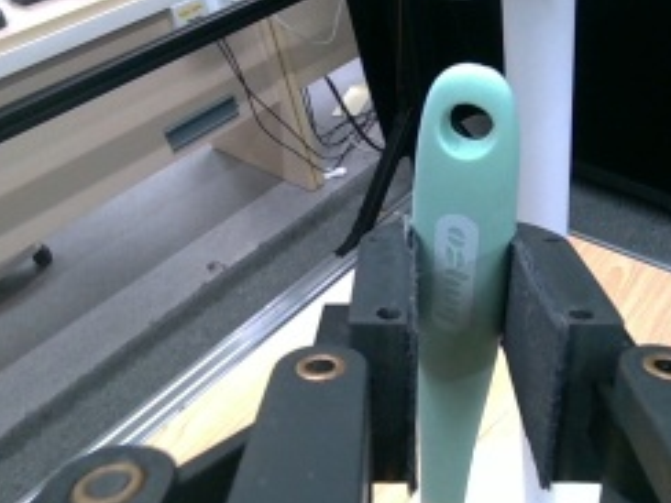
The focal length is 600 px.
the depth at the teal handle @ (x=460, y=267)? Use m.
0.104 m
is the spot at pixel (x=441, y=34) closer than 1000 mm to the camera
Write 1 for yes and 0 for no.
0
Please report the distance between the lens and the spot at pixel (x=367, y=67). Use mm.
1557 mm
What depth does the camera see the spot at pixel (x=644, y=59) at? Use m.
1.173 m
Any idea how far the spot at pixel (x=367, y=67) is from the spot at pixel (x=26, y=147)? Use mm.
812 mm
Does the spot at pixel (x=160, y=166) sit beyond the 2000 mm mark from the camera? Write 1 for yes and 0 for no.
0
